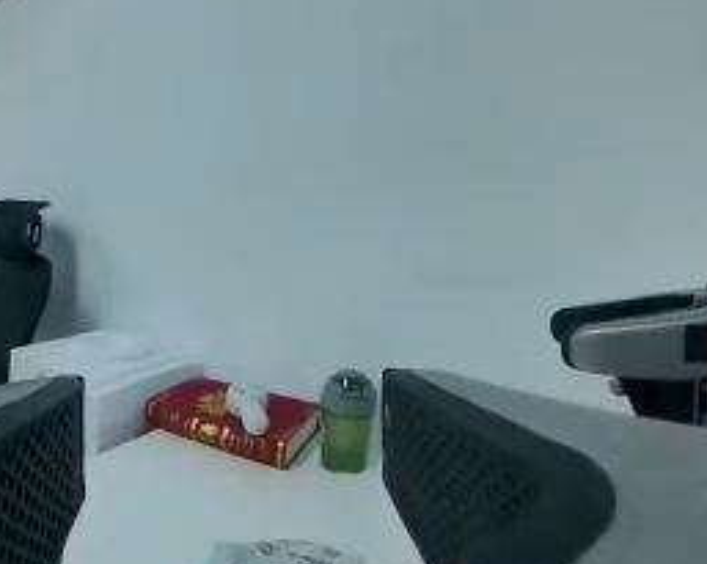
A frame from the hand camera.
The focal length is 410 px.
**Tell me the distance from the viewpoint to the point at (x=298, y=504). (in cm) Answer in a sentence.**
From the lens, the point at (x=298, y=504) is about 59.0 centimeters away.

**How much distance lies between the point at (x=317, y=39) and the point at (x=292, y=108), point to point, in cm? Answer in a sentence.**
The estimated distance from the point at (x=292, y=108) to the point at (x=317, y=39) is 15.7 centimeters.

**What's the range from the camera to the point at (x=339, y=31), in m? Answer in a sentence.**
The point at (x=339, y=31) has a depth from the camera of 0.750 meters.

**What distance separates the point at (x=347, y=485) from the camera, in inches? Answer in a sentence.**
The estimated depth of the point at (x=347, y=485) from the camera is 26.0 inches.

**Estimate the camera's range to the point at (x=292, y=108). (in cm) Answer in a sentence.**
The point at (x=292, y=108) appears at a camera distance of 79.7 centimeters.

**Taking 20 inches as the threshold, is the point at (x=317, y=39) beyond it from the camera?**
Yep

